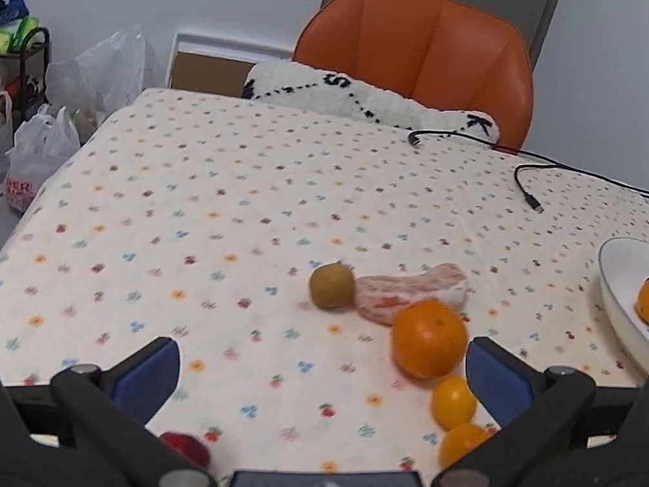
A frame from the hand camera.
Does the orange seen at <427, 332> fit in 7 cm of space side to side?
Yes.

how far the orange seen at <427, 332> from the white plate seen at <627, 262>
25.6 cm.

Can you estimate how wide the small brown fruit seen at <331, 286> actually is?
2.5 cm.

